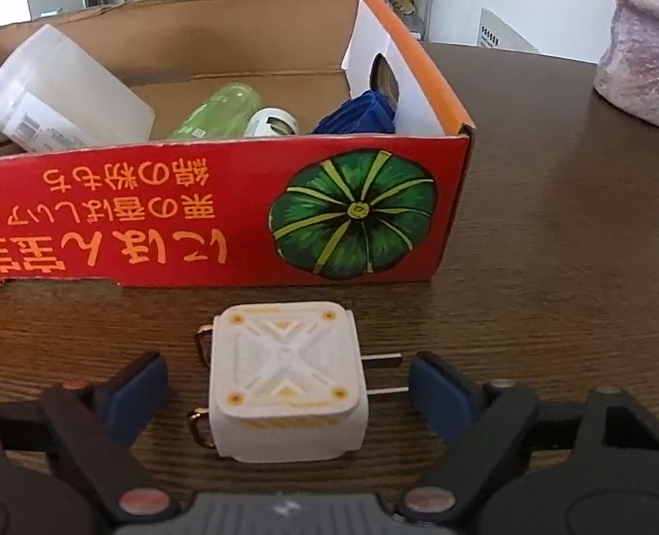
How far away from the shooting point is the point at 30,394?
14.9 centimetres

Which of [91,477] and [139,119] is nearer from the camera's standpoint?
[91,477]

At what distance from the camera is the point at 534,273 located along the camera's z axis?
0.683ft

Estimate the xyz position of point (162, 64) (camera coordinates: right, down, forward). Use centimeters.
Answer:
(-12.5, -15.3, 33.1)

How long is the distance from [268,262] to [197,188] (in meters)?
0.04

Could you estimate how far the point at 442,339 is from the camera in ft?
0.59

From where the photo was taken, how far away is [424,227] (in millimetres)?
176

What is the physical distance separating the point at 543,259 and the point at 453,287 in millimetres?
53

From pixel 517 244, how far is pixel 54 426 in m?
0.21

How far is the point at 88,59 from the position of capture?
0.700ft

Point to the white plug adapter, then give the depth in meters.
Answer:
[288, 383], 0.128 meters

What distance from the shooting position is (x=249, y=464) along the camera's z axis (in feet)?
0.46

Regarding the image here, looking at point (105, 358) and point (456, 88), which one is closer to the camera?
point (105, 358)

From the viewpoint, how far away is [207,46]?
12.83 inches

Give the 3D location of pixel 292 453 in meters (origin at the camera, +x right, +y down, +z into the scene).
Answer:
(-0.010, 0.055, 0.136)

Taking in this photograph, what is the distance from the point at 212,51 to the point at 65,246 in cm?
22.3

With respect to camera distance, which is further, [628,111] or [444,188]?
[628,111]

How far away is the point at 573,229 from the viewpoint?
0.763 feet
